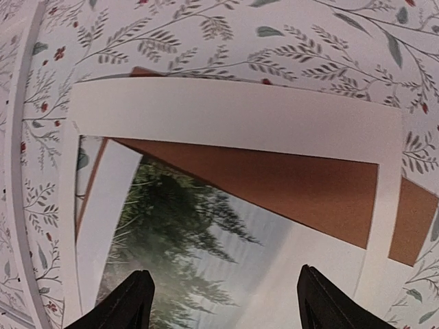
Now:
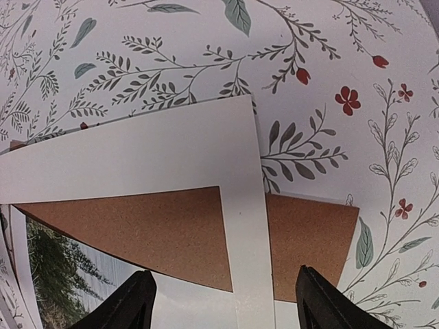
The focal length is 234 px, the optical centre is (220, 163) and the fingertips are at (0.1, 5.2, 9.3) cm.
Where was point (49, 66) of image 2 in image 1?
[217, 10]
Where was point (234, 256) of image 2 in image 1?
[375, 218]
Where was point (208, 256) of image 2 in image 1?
[358, 216]
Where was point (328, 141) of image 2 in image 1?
[431, 152]
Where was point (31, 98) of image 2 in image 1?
[182, 32]
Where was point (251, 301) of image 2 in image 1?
[374, 257]
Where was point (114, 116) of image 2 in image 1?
[304, 86]
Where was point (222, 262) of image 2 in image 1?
[366, 223]
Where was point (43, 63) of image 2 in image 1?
[206, 5]
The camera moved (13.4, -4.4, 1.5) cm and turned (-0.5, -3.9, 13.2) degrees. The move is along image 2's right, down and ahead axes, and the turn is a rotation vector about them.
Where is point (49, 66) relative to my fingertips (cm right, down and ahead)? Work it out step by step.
Same point in image 1: (217, 10)
Lens distortion: too large to triangulate
Estimated depth ≈ 16.0 cm
Right of the camera ≈ -15.5 cm
Down from the camera ≈ -8.8 cm
Offset = (right, down, depth) - fingertips = (-15.5, -8.8, 16.0) - (0.1, 5.2, 9.3) = (-15.6, -14.0, 6.7) cm
Between the fingers? no
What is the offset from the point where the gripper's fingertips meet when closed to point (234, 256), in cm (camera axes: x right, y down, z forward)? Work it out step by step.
Same point in image 1: (375, 218)
Lens distortion: too large to triangulate
Estimated depth ≈ 13.5 cm
Right of the camera ≈ 0.9 cm
Down from the camera ≈ 5.6 cm
Offset = (right, down, depth) - fingertips = (0.9, 5.6, 13.5) - (0.1, 5.2, 9.3) = (0.8, 0.4, 4.2) cm
Between the fingers? no
